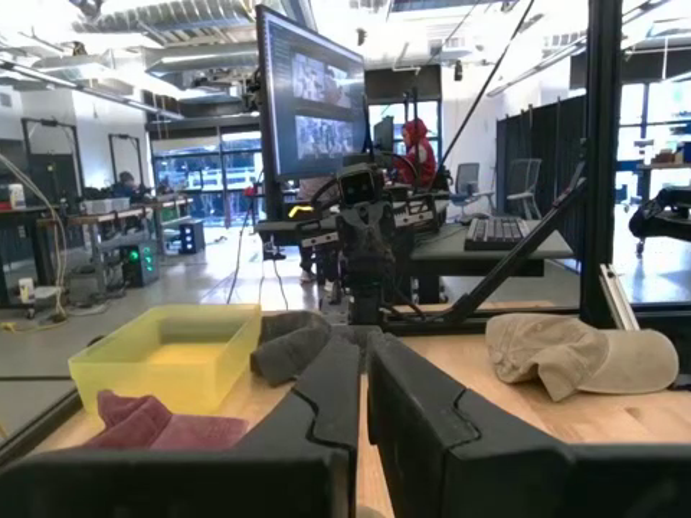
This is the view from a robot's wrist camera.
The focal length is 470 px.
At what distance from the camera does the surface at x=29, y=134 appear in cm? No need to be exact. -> About 446 centimeters
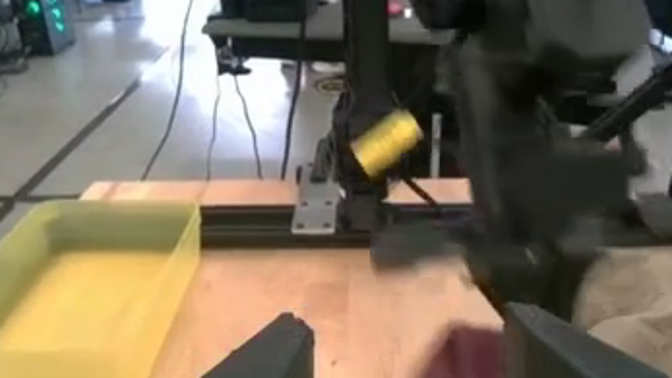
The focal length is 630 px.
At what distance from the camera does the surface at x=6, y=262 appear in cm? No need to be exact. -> About 63 centimeters
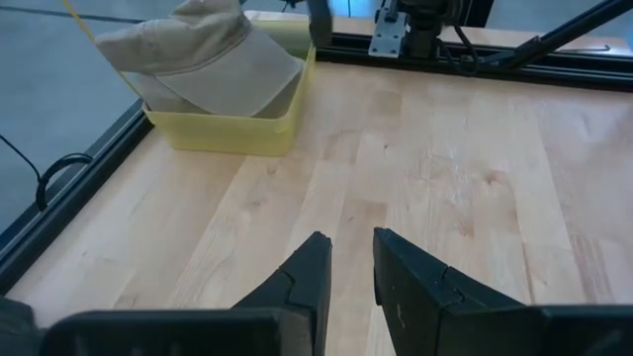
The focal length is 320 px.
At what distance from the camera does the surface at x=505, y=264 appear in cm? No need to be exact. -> About 31 centimeters
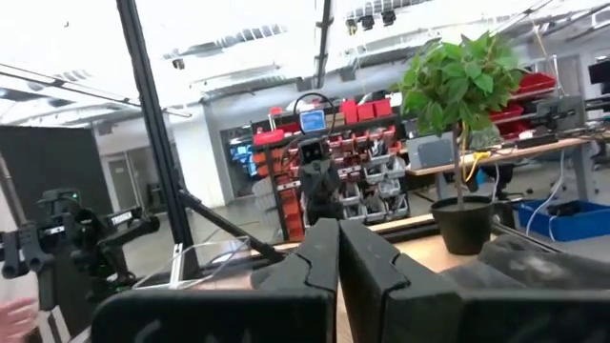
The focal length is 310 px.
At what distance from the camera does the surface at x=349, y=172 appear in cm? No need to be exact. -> About 245 centimeters
